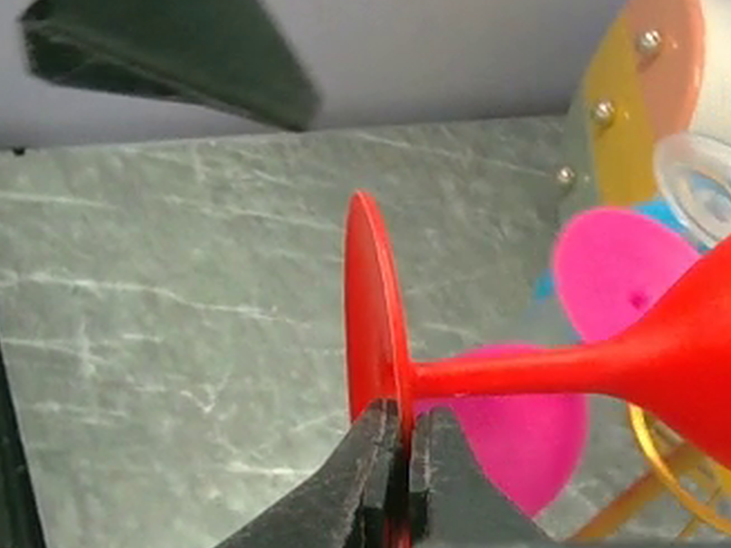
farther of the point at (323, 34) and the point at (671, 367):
the point at (323, 34)
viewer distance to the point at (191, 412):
611 millimeters
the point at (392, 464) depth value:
115 millimeters
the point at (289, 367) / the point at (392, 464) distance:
544 millimeters
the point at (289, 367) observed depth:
654 millimeters
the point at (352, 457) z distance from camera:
115 millimeters
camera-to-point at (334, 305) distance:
702 millimeters
